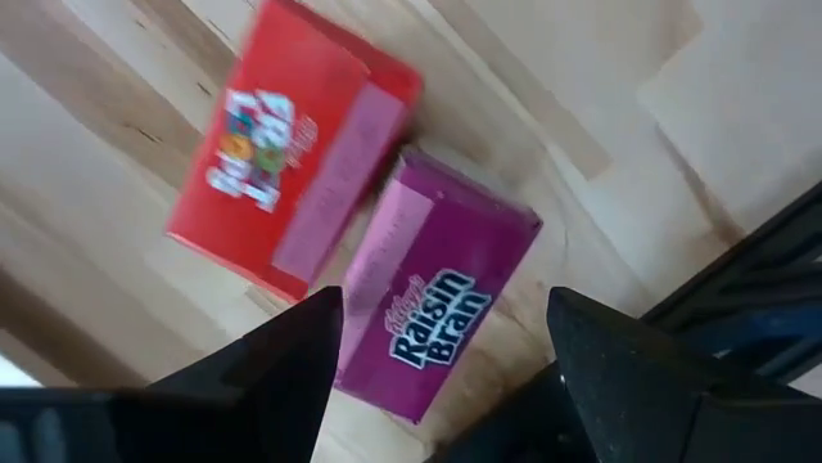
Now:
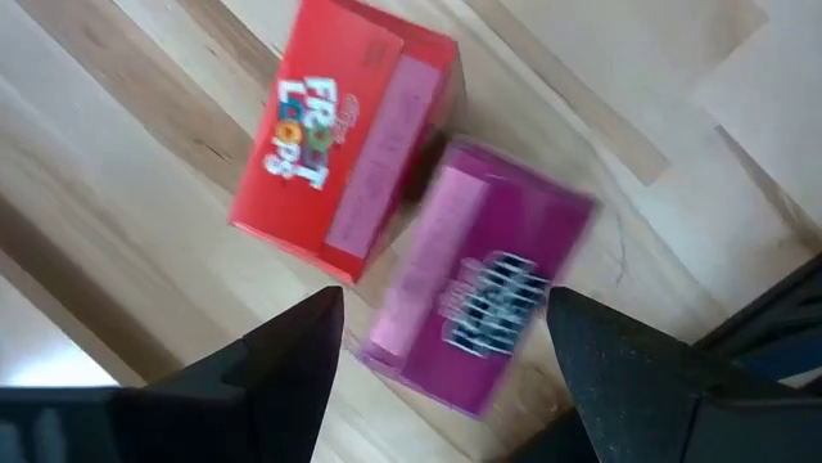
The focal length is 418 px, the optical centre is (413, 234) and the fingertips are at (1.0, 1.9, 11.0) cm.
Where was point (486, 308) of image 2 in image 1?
[431, 324]
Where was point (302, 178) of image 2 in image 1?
[249, 197]
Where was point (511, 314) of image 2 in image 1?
[456, 329]
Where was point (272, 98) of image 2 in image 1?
[219, 105]
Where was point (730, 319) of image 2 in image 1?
[659, 304]
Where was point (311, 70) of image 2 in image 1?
[266, 85]
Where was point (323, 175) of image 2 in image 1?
[272, 197]
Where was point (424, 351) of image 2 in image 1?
[367, 364]
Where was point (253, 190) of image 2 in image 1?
[194, 204]
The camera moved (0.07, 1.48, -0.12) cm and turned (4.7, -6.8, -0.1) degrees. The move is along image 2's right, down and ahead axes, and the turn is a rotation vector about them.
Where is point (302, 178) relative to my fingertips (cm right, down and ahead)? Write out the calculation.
In image 1: (249, 197)
Lens distortion: small
Corrected for the turn = (249, 197) rotated by (-4.7, 6.8, 0.1) degrees = (304, 232)
Disparity in y = 232 - 178 = 54 px
Pixels from centre = 232 - 234 = -2 px
Depth = (focal length * move down - pixels from centre * move ahead) / disparity = (418 * 1.48 - (-2) * (-0.12)) / 54 = (618.64 - 0.24) / 54 = 618.4 / 54 = 11.5 cm
Right of the camera = (x - centre x) * depth / focal length = (302 - 413) * 11.5 / 418 = -3.1 cm
Down from the camera = (y - centre y) * depth / focal length = (178 - 234) * 11.5 / 418 = -1.5 cm
From the fingertips = (right, down, depth) - fingertips = (-3.1, -1.5, 11.5) - (1.0, 1.9, 11.0) = (-4.1, -3.4, 0.5) cm
Would the fingertips close on that exact spot? no
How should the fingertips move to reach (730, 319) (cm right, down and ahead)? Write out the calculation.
In image 1: (659, 304)
Lens distortion: small
Corrected for the turn = (659, 304) rotated by (-4.7, 6.8, 0.1) degrees = (737, 348)
Disparity in y = 348 - 319 = 29 px
Pixels from centre = 348 - 234 = 114 px
Depth = (focal length * move down - pixels from centre * move ahead) / disparity = (418 * 1.48 - 114 * (-0.12)) / 29 = (618.64 - (-13.68)) / 29 = 632.32 / 29 = 21.8 cm
Right of the camera ~ 16.8 cm
Down from the camera ~ 4.5 cm
From the fingertips = (right, down, depth) - fingertips = (16.8, 4.5, 21.8) - (1.0, 1.9, 11.0) = (15.8, 2.6, 10.8) cm
Would the fingertips close on that exact spot? no
